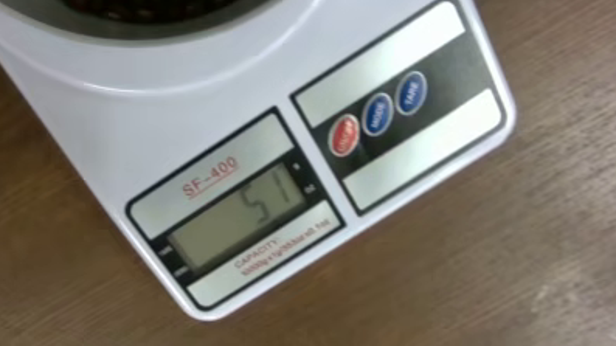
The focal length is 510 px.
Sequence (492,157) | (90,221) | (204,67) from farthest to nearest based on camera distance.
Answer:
(492,157) > (90,221) > (204,67)

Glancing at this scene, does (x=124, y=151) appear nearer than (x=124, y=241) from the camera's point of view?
Yes

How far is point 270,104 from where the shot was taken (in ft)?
0.609

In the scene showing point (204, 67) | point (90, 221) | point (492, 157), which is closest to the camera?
point (204, 67)

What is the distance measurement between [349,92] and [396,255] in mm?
77

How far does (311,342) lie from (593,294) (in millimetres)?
130

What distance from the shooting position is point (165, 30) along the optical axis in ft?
0.502

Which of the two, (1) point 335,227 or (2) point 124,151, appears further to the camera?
(1) point 335,227

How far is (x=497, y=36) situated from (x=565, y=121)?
0.155 feet

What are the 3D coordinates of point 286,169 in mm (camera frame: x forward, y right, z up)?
(193, -9, 1)

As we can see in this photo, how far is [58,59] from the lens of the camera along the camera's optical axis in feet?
0.521

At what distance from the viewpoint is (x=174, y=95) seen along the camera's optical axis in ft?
0.580

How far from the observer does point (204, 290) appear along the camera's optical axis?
0.640ft

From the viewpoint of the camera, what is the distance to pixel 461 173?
8.87 inches

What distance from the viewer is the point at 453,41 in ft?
0.645

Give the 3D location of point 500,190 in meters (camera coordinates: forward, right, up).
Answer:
(0.229, 0.081, -0.008)

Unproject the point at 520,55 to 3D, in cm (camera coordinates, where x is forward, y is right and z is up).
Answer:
(22.3, 8.5, 4.7)

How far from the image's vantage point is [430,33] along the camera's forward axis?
0.635ft

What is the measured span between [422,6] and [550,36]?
6.6 centimetres

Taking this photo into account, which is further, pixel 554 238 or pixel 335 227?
pixel 554 238

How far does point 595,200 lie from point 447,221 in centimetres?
6.5

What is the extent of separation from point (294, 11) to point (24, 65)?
9.4 cm

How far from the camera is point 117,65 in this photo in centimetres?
16.0
